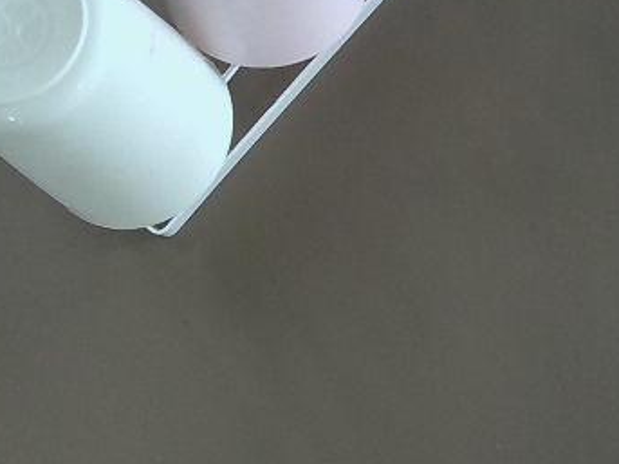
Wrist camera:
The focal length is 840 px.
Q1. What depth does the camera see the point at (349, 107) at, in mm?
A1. 381 millimetres

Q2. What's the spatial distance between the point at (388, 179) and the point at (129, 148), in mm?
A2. 152 millimetres

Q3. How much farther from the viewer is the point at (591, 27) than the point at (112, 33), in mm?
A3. 139 millimetres

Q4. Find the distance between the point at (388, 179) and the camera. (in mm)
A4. 376 millimetres

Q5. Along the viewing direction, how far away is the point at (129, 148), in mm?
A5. 253 millimetres

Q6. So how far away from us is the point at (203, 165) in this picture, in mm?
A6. 283 millimetres

